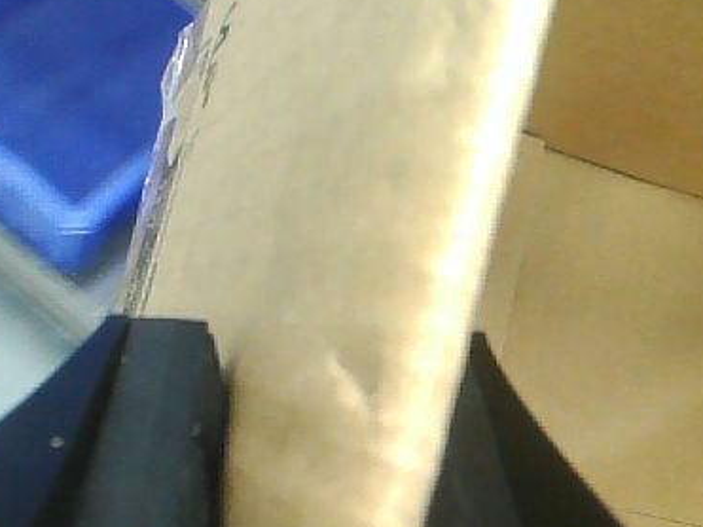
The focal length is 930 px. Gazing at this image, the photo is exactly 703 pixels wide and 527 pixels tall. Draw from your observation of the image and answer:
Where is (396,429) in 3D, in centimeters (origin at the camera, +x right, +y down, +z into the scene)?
(0.4, 1.4, 7.9)

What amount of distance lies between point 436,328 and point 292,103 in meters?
0.05

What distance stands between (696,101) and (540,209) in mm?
73

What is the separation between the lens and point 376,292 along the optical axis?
3.34 inches

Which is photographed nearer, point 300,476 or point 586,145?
point 300,476

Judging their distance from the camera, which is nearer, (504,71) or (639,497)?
(504,71)

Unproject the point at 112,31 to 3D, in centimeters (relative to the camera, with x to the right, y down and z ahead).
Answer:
(-28.1, -27.3, 107.4)

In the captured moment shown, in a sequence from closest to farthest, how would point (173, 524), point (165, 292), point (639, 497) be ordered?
1. point (173, 524)
2. point (165, 292)
3. point (639, 497)

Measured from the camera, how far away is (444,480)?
83mm

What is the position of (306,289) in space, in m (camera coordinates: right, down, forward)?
(-0.005, 0.003, 0.097)

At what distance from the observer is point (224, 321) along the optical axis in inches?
4.72

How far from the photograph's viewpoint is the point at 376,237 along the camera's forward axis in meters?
0.09

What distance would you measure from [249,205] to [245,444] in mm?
43

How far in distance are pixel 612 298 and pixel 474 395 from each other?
28.3 centimetres

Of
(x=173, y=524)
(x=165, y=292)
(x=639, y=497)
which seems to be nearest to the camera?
(x=173, y=524)

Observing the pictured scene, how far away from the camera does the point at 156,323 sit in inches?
4.10

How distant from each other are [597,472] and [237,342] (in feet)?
0.86

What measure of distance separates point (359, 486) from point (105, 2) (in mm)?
1087

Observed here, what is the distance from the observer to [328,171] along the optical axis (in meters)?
0.10

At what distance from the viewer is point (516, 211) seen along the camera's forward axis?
0.36 meters

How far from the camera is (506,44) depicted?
0.281 feet

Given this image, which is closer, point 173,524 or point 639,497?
point 173,524

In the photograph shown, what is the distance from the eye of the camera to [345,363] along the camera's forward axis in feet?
0.28
